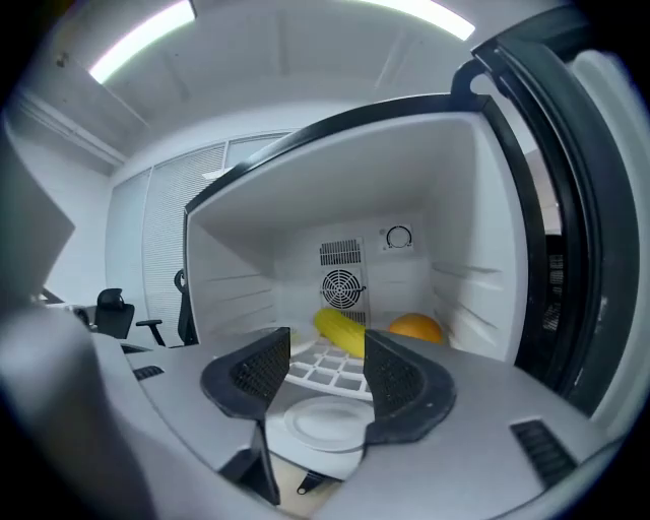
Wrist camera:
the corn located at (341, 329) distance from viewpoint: 22.8 centimetres.
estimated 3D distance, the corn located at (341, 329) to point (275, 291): 21.1 centimetres.
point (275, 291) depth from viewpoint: 37.2 centimetres.
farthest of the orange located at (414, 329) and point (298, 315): Point (298, 315).
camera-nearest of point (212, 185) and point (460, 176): Point (460, 176).
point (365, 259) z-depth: 29.5 centimetres.
